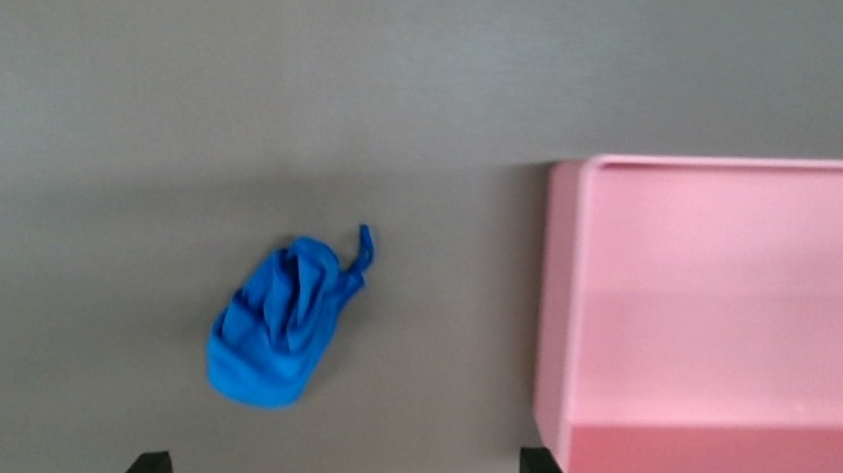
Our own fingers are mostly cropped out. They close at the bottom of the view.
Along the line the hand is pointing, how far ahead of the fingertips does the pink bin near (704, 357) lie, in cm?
30.5
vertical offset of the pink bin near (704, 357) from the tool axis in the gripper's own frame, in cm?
6.7 down
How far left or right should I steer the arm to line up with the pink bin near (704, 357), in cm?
27.5 to the right
